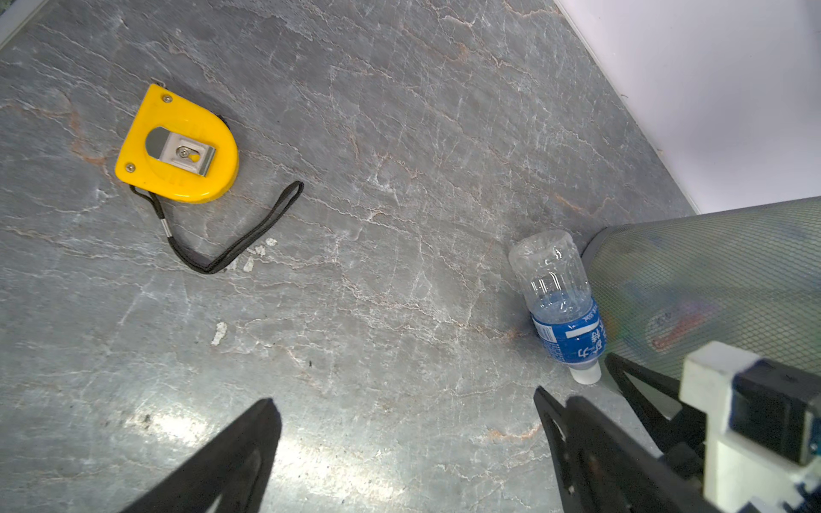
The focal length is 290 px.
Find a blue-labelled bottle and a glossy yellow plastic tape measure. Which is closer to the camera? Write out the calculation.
Blue-labelled bottle: pixel (545, 262), depth ~ 27.3 cm
Glossy yellow plastic tape measure: pixel (189, 172), depth ~ 17.5 cm
Comparison: 17.5 < 27.3
Closer: glossy yellow plastic tape measure
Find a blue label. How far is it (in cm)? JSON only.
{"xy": [574, 340], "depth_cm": 28.6}
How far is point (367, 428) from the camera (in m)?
0.248
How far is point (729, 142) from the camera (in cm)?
43.7
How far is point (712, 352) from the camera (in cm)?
15.0
